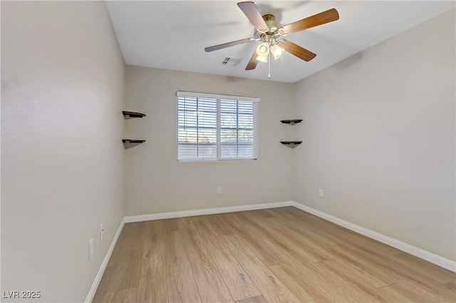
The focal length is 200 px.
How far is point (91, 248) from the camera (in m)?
1.512
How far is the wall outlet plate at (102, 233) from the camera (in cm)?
180.1
